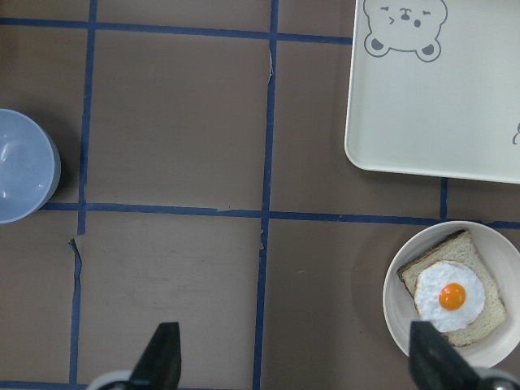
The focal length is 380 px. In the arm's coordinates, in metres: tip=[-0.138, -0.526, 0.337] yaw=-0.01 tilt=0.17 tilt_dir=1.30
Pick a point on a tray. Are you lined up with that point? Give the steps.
Tray: pixel (434, 110)
Spot straight below the gripper: (263, 252)
Error right in the picture ≈ 0.233 m
Error up in the picture ≈ 0.187 m
Picture right, in the arm's axes = (cos(yaw), sin(yaw)) = (cos(-0.01), sin(-0.01)) = (1.000, -0.010)
Picture up, in the arm's axes = (-sin(yaw), cos(yaw)) = (0.010, 1.000)
Move = error right * picture right + error up * picture up = 0.233 * (1.000, -0.010) + 0.187 * (0.010, 1.000) = (0.235, 0.185) m
Target = tip + move = (-0.138, -0.526) + (0.235, 0.185) = (0.097, -0.341) m
Distance to move = sqrt(0.235^2 + 0.185^2) = 0.299 m
Lined up (within 0.02 m)? 0.299 >= 0.02, so no
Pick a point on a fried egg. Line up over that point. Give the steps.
Fried egg: pixel (450, 294)
Spot straight below the gripper: (263, 252)
Error right in the picture ≈ 0.234 m
Error up in the picture ≈ -0.054 m
Picture right, in the arm's axes = (cos(yaw), sin(yaw)) = (cos(-0.01), sin(-0.01)) = (1.000, -0.010)
Picture up, in the arm's axes = (-sin(yaw), cos(yaw)) = (0.010, 1.000)
Move = error right * picture right + error up * picture up = 0.234 * (1.000, -0.010) + (-0.054) * (0.010, 1.000) = (0.233, -0.056) m
Target = tip + move = (-0.138, -0.526) + (0.233, -0.056) = (0.095, -0.582) m
Distance to move = sqrt(0.233^2 + (-0.056)^2) = 0.240 m
Lined up before moving (within 0.02 m)? 0.240 >= 0.02, so no
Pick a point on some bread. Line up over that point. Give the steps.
Bread: pixel (457, 247)
Spot straight below the gripper: (263, 252)
Error right in the picture ≈ 0.251 m
Error up in the picture ≈ 0.004 m
Picture right, in the arm's axes = (cos(yaw), sin(yaw)) = (cos(-0.01), sin(-0.01)) = (1.000, -0.010)
Picture up, in the arm's axes = (-sin(yaw), cos(yaw)) = (0.010, 1.000)
Move = error right * picture right + error up * picture up = 0.251 * (1.000, -0.010) + 0.004 * (0.010, 1.000) = (0.251, 0.001) m
Target = tip + move = (-0.138, -0.526) + (0.251, 0.001) = (0.113, -0.525) m
Distance to move = sqrt(0.251^2 + 0.001^2) = 0.251 m
Lined up before moving (within 0.02 m)? 0.251 >= 0.02, so no
